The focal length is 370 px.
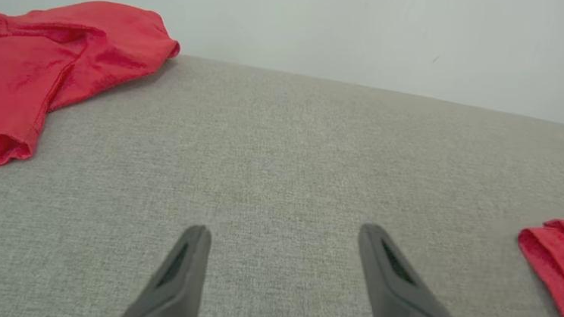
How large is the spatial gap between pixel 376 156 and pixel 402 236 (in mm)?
78

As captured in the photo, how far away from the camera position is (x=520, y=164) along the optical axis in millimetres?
312

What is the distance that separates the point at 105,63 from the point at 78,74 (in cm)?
2.2

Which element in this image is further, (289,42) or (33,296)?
(289,42)

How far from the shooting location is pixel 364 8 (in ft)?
1.932

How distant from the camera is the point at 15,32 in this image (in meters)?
0.264

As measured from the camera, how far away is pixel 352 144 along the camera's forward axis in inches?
11.32

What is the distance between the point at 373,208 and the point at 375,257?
147 millimetres

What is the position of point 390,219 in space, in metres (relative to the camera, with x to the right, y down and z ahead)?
(0.065, 0.037, 0.224)

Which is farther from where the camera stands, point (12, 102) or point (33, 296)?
point (12, 102)

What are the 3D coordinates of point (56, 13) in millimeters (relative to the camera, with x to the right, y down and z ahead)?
(-179, -115, 296)

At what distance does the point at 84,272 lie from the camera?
165 millimetres

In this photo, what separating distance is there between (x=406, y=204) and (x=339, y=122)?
0.104 metres

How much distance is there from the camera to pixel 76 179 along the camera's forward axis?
210 mm

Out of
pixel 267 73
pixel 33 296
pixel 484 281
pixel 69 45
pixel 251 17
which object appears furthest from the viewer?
pixel 251 17

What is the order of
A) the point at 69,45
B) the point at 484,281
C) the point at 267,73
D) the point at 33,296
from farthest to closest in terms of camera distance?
the point at 267,73 → the point at 69,45 → the point at 484,281 → the point at 33,296

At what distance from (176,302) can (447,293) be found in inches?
6.35

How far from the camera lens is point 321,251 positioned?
0.197m

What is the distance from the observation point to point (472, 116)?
39.6cm

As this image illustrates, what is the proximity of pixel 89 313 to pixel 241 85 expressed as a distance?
242mm

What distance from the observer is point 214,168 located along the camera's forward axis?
0.778ft

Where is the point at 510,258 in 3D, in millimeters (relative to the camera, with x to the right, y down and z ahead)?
(135, 59, 218)

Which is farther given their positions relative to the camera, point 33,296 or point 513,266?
point 513,266
